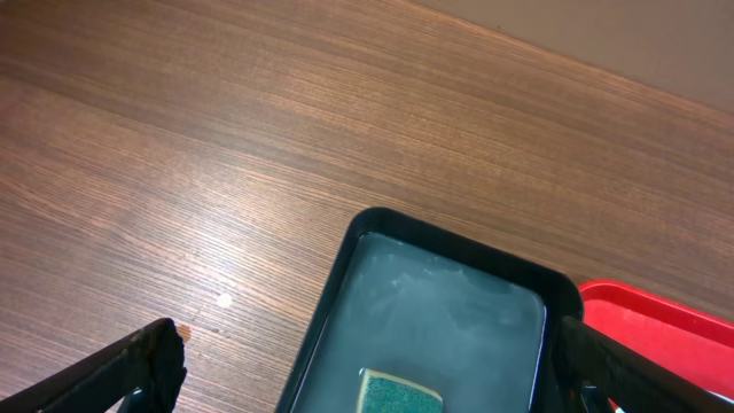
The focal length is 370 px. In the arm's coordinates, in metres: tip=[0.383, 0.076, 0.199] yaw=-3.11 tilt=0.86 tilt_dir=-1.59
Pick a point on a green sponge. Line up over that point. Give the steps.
Green sponge: at (391, 395)
Going straight down, the gripper lands at: (346, 356)
Gap right in the picture ≈ 0.030 m
Gap up in the picture ≈ -0.025 m
Picture right, in the arm's axes = (cos(yaw), sin(yaw)) = (cos(-3.11), sin(-3.11)) = (-1.000, -0.032)
Picture up, in the arm's axes = (-sin(yaw), cos(yaw)) = (0.032, -1.000)
Move = gap right * picture right + gap up * picture up = 0.030 * (-1.000, -0.032) + (-0.025) * (0.032, -1.000) = (-0.031, 0.024) m
Goal = tip + move = (0.383, 0.076) + (-0.031, 0.024) = (0.352, 0.100) m
Length of the move = sqrt((-0.031)^2 + 0.024^2) = 0.039 m
Lined up already (within 0.02 m)? 0.039 >= 0.02, so no
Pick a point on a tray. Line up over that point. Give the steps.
Tray: at (439, 313)
Going straight down, the gripper lands at: (346, 356)
Gap right in the picture ≈ 0.074 m
Gap up in the picture ≈ 0.034 m
Picture right, in the arm's axes = (cos(yaw), sin(yaw)) = (cos(-3.11), sin(-3.11)) = (-1.000, -0.032)
Picture up, in the arm's axes = (-sin(yaw), cos(yaw)) = (0.032, -1.000)
Move = gap right * picture right + gap up * picture up = 0.074 * (-1.000, -0.032) + 0.034 * (0.032, -1.000) = (-0.073, -0.036) m
Goal = tip + move = (0.383, 0.076) + (-0.073, -0.036) = (0.310, 0.040) m
Length of the move = sqrt((-0.073)^2 + (-0.036)^2) = 0.081 m
Lined up already (within 0.02 m)? 0.081 >= 0.02, so no
